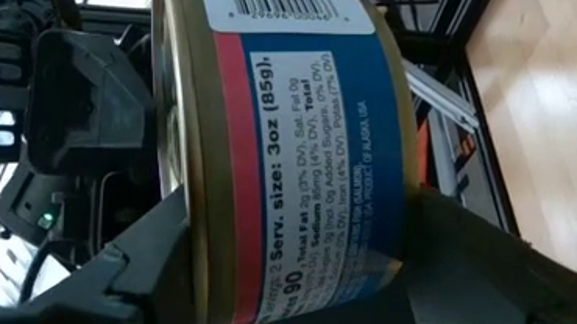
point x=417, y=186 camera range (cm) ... 9.8
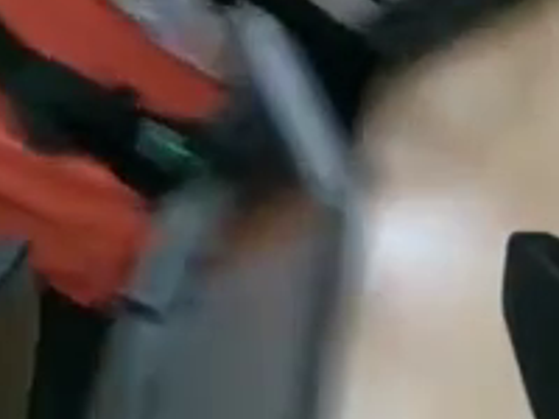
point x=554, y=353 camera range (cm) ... 10.0
